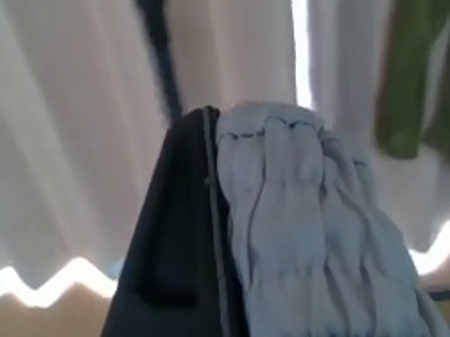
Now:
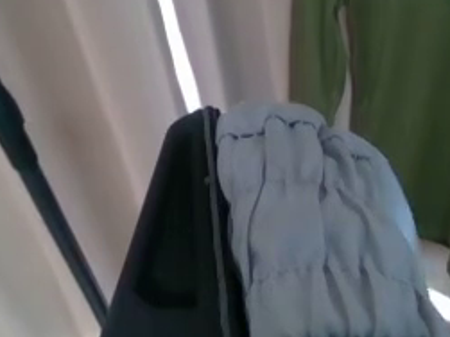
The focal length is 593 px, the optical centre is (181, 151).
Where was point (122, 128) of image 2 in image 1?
[226, 38]
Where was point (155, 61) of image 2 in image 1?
out of view
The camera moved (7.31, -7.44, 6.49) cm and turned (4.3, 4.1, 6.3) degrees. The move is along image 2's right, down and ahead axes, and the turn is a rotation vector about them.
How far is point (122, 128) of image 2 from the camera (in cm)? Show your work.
Match in image 1: (226, 38)
Lens distortion: small
Without the rotation = (226, 38) rotated by (-4.3, -4.1, -6.3) degrees = (173, 82)
Disparity in x = 173 - 122 = 51 px
Pixels from centre = 173 - 181 = -8 px
Depth = (focal length * move right - pixels from centre * move ahead) / disparity = (593 * 7.31 - (-8) * 6.49) / 51 = (4334.83 - (-51.92)) / 51 = 4386.75 / 51 = 86.0 cm
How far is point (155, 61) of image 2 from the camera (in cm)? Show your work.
Match in image 1: out of view, so can't triangulate
Estimated depth ~ 72.2 cm
